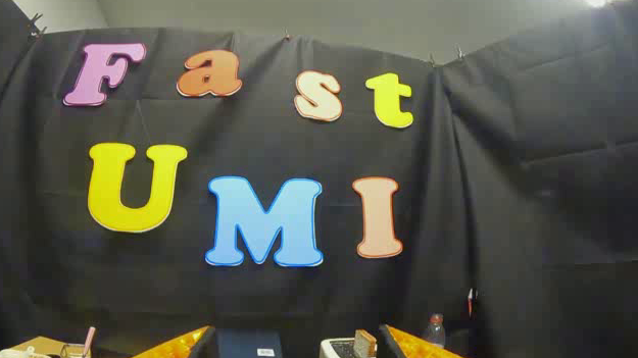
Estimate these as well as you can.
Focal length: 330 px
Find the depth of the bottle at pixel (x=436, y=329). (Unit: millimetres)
I'd say 677 millimeters.
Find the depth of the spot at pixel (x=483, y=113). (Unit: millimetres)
I'd say 1111 millimeters.
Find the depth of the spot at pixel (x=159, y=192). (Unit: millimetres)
I'd say 932 millimeters.
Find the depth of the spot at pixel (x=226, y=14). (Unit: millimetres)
I'd say 2186 millimeters.
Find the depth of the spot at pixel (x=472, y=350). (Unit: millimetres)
I'd say 851 millimeters.
